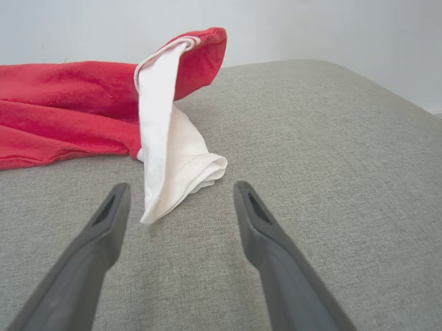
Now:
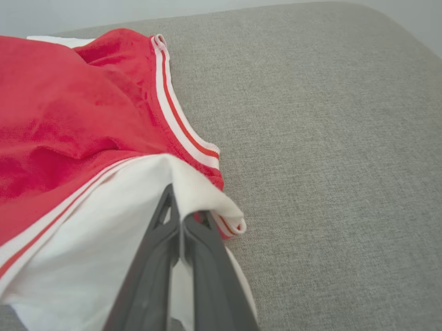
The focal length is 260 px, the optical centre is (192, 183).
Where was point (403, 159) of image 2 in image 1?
[364, 148]
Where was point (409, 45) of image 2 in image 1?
[361, 82]
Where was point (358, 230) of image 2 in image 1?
[335, 196]
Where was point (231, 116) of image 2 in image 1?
[223, 127]
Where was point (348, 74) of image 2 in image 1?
[313, 99]
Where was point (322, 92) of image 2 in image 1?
[294, 111]
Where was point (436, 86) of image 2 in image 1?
[385, 104]
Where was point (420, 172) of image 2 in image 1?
[379, 156]
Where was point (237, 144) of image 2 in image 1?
[229, 145]
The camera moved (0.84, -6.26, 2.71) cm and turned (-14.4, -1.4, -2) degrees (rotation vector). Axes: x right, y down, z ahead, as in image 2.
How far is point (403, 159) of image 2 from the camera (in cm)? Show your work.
Same point in image 1: (364, 148)
Lens distortion: small
Corrected for the turn = (364, 148) rotated by (14.4, 1.4, 2) degrees = (388, 83)
Shift in y = 83 − 159 = -76 px
Pixels from centre = 83 − 183 = -100 px
Depth = (focal length × move down − pixels from centre × move ahead) ÷ shift = (260 × (-6.26) − (-100) × 2.71) ÷ (-76) = (-1627.6 − (-271)) ÷ (-76) = -1356.6 ÷ (-76) = 17.8 cm
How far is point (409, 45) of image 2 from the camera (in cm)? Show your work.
Same point in image 1: (361, 82)
Lens distortion: too large to triangulate
Depth by eye ≈ 28.2 cm
